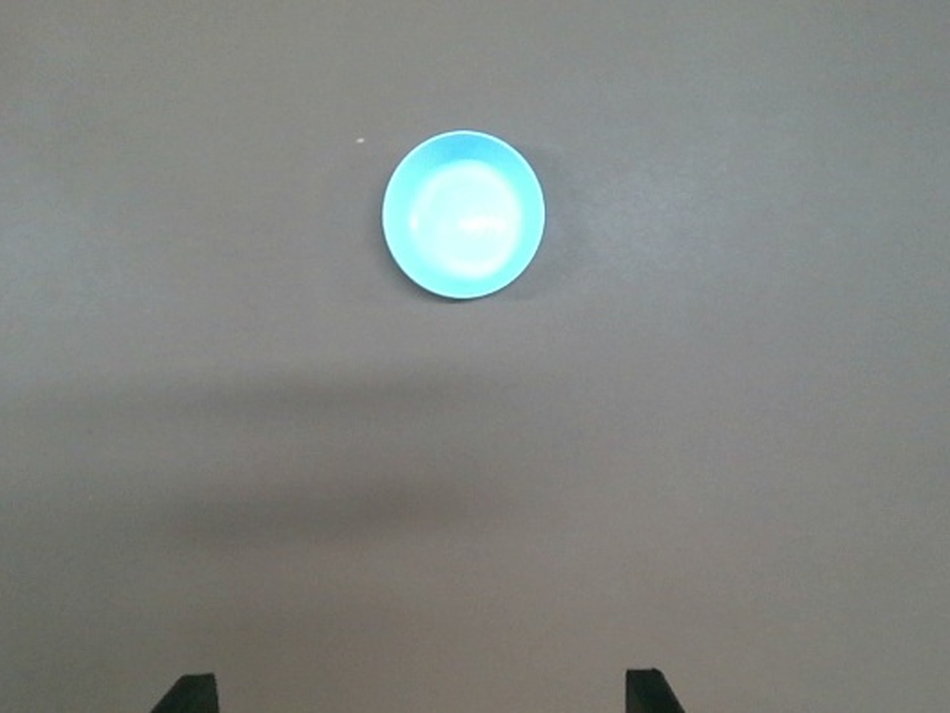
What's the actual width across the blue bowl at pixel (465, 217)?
Something like 12.7 centimetres.
